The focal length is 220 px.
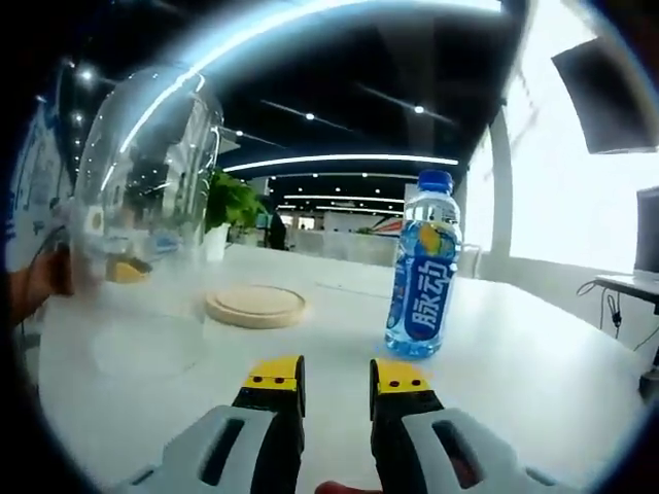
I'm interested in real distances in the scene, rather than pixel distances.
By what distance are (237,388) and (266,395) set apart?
89mm

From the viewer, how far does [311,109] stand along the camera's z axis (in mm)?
2743

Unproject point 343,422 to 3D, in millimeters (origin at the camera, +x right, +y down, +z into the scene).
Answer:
(3, 111, 112)

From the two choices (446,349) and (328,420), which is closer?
(328,420)

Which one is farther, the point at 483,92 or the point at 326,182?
the point at 326,182

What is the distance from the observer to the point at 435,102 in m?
2.240

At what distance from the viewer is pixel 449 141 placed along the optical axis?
3057 mm

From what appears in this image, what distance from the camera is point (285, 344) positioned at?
0.715 ft

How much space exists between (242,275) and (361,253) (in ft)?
2.635

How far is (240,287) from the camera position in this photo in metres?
0.357

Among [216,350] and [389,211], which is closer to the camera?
[216,350]

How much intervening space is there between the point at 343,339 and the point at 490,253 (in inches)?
101.30

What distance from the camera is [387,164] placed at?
4.363 m

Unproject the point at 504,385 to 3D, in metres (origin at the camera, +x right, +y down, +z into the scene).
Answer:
(0.158, 0.126, 0.135)

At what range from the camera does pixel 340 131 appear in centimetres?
329.1

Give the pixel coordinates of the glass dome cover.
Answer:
(139, 206)

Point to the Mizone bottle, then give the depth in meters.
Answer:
(424, 270), 0.205 meters

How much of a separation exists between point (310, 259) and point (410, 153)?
11.503ft

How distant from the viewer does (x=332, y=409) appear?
0.411 feet
